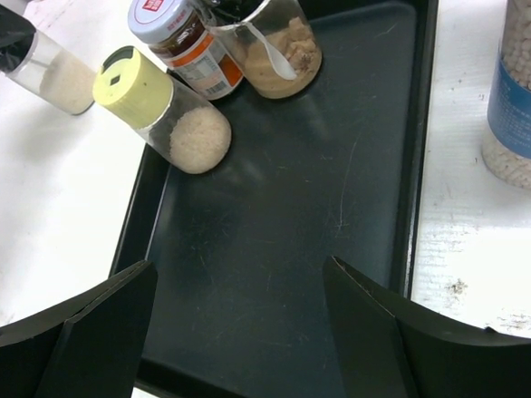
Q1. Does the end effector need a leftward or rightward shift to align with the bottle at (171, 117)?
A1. left

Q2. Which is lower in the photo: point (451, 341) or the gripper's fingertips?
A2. point (451, 341)

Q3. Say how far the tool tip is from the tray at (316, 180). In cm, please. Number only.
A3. 13.9

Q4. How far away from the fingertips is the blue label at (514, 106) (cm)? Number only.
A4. 13.5

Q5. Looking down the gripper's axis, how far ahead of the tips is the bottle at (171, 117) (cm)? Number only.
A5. 14.9

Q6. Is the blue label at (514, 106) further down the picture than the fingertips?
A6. no

